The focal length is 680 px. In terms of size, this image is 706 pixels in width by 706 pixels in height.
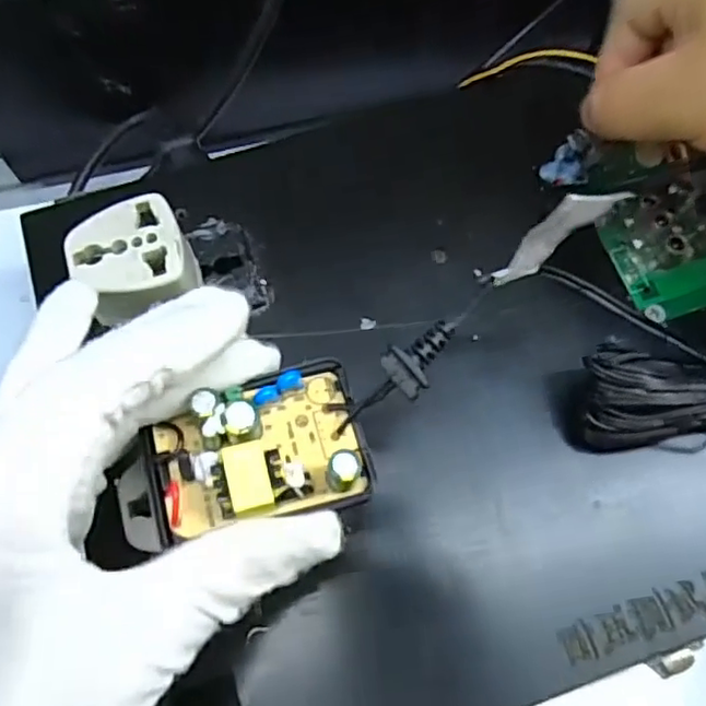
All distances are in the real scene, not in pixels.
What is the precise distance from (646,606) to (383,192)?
0.896 feet

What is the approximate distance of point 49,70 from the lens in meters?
0.288

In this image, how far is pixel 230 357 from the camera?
18.1cm

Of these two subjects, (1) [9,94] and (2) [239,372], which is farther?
(1) [9,94]

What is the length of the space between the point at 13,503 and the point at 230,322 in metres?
0.059

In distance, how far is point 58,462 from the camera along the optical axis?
0.453 feet

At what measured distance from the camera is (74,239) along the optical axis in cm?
22.5

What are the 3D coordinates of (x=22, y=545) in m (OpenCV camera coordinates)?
(-0.066, 0.038, 0.135)

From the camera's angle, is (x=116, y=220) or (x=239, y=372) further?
(x=116, y=220)

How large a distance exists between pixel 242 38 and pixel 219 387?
17.8 centimetres

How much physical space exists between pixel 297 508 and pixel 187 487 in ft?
0.093

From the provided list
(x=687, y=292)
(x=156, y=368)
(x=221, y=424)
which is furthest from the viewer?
(x=687, y=292)

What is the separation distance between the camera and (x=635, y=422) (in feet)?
0.736

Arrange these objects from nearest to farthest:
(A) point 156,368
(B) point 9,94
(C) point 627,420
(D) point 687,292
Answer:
(A) point 156,368, (C) point 627,420, (D) point 687,292, (B) point 9,94

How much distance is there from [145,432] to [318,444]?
0.045 metres

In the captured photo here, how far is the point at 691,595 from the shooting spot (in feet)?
0.717

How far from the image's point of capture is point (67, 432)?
0.458 feet

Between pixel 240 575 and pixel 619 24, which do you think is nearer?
pixel 240 575

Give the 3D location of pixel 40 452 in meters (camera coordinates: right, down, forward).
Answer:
(-0.063, 0.020, 0.137)

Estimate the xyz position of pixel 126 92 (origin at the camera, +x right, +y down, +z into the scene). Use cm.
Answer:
(-10.2, -11.7, 30.6)

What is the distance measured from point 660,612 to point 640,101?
16.1 centimetres

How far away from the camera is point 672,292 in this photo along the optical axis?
0.838 feet

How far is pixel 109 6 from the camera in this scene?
10.50 inches
